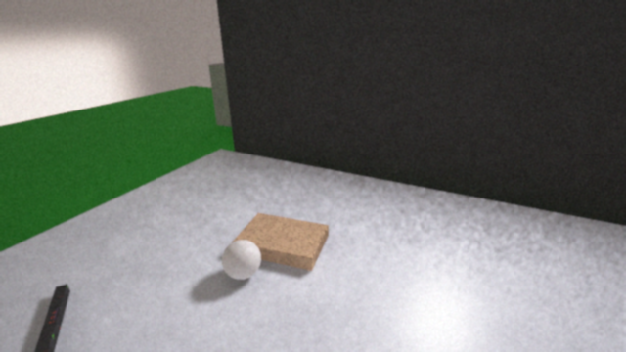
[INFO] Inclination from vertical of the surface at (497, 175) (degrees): 0
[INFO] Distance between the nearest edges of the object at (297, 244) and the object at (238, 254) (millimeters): 7
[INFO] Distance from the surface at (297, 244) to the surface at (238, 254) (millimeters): 77
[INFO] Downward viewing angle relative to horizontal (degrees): 25
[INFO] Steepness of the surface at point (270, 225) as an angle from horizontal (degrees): 0
